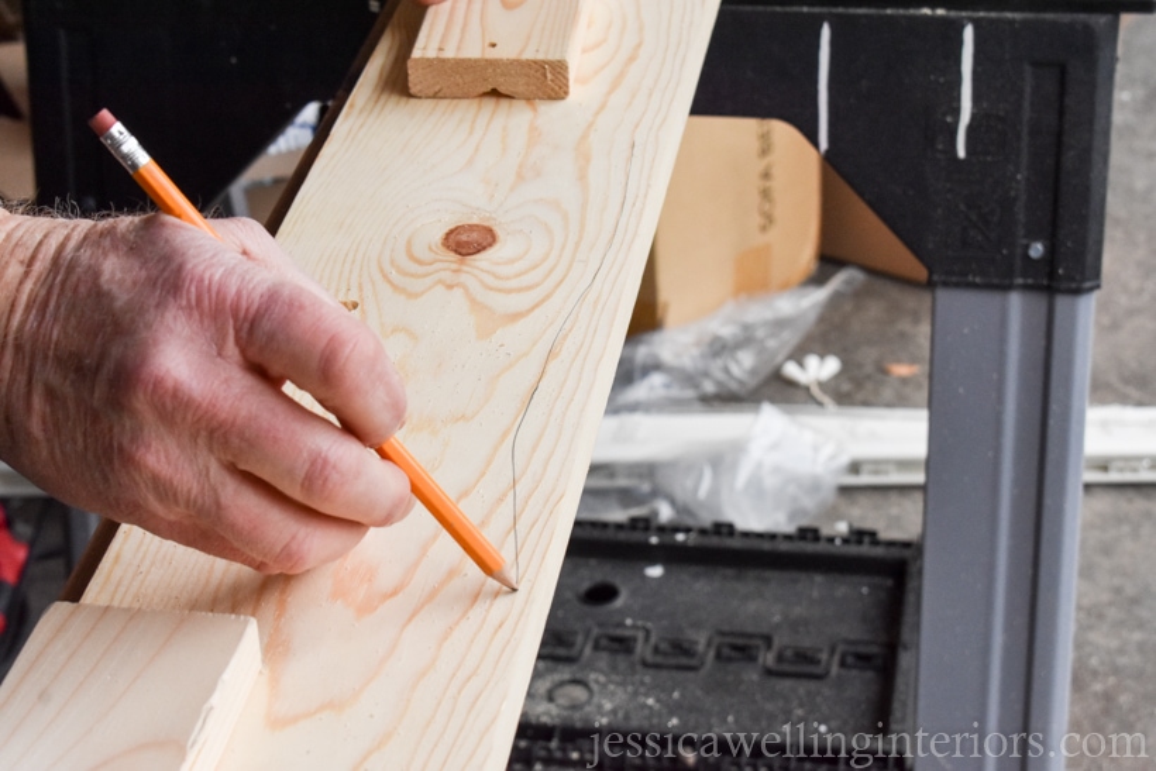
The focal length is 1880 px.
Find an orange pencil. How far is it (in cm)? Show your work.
Position in the image: (389, 448)
Edge pixels: (97, 114), (516, 588)
Size in the image = √((516 − 97)² + (588 − 114)²) = 633 px
Physical size ≈ 15.4 cm
Depth = focal length × physical size / size in the image = 1880 × 15.4 / 633 = 45.7 cm
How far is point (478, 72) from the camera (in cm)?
59.3
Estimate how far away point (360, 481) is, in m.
0.446
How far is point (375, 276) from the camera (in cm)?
53.7
